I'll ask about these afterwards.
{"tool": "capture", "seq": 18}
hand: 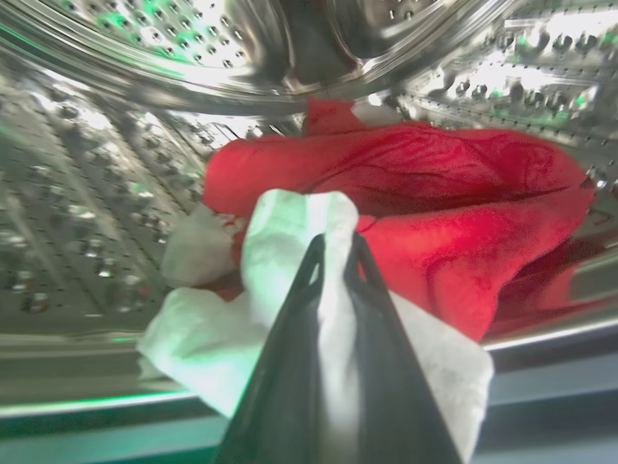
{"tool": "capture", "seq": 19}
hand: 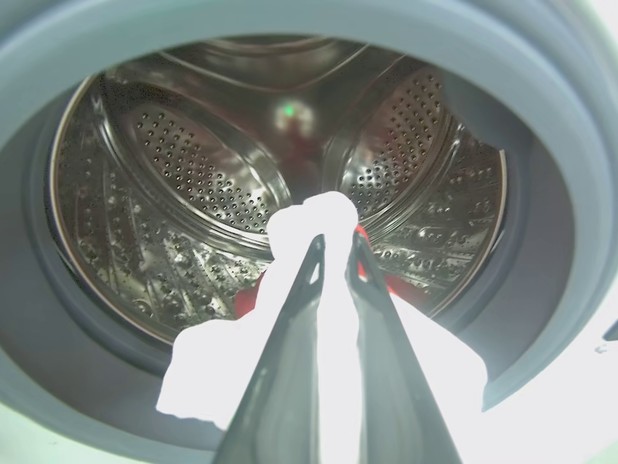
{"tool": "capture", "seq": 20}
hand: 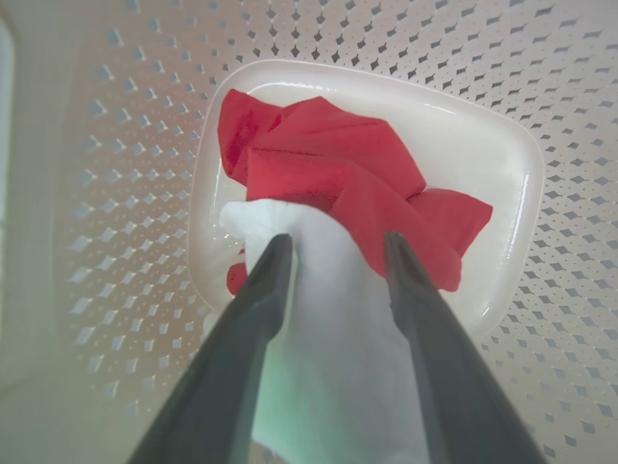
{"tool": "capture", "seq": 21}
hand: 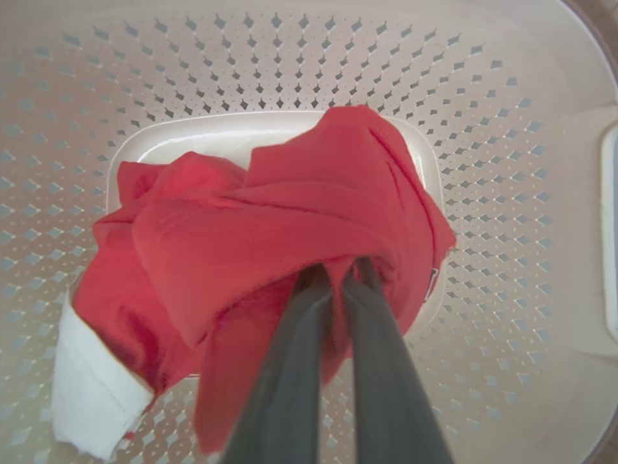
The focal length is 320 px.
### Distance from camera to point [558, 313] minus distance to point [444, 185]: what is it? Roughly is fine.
-94 millimetres.

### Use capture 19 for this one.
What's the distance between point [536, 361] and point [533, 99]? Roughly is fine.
183 millimetres.

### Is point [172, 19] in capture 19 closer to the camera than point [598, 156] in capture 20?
Yes.

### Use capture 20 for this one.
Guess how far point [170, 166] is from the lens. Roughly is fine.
181 millimetres.

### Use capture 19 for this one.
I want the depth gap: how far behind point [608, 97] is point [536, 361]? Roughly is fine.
104 millimetres.

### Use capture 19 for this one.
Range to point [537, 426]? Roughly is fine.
246 millimetres.

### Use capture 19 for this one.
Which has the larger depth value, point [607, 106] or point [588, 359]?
Point [588, 359].

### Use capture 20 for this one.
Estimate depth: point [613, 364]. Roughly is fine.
167 millimetres.

